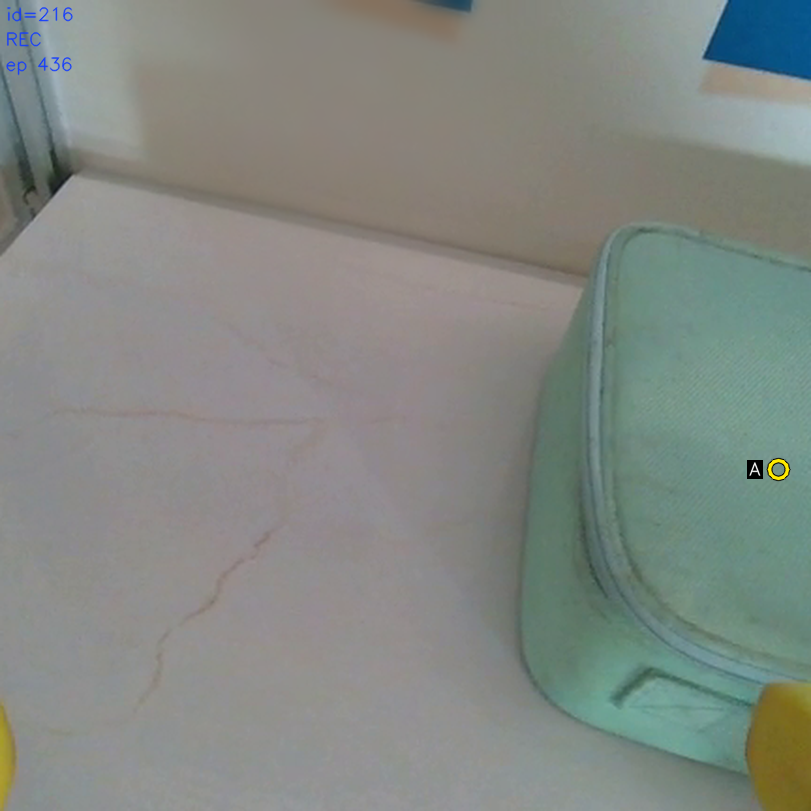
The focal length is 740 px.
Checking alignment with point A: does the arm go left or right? I'd say right.
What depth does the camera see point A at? About 265 millimeters.
